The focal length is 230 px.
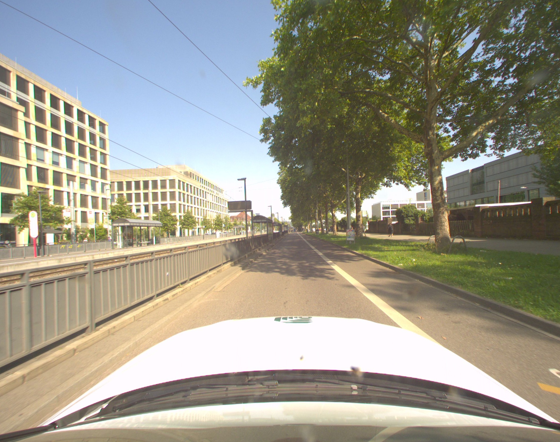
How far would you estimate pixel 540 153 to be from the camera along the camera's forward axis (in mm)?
13544

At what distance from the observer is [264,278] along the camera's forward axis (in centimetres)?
726

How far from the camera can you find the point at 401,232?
3238 cm

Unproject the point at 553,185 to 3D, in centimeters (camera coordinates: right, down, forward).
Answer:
(2559, -331, 2064)

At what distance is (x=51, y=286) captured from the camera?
19.4 feet

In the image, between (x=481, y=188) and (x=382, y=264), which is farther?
(x=481, y=188)

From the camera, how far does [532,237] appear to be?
14.1 meters

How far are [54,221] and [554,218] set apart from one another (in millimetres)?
45970

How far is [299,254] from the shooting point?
538 inches

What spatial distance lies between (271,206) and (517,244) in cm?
2470

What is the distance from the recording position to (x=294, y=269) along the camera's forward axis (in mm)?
8541

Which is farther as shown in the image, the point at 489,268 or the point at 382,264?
the point at 382,264

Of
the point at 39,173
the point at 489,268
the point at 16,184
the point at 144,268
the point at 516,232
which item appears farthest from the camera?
the point at 39,173

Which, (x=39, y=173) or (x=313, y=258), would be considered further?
(x=39, y=173)

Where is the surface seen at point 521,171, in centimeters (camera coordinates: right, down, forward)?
(5221, -1053, 4795)

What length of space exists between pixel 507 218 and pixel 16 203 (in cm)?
5312

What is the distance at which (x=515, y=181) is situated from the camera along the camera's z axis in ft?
163

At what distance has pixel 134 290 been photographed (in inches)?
162

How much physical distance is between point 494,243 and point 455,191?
6989 centimetres

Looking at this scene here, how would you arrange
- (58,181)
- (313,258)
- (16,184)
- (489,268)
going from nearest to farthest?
1. (489,268)
2. (313,258)
3. (16,184)
4. (58,181)

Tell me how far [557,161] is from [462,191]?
51.5 metres

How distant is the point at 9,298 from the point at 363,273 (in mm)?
8602

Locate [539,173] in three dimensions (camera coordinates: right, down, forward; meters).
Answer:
(26.03, -4.67, 22.23)
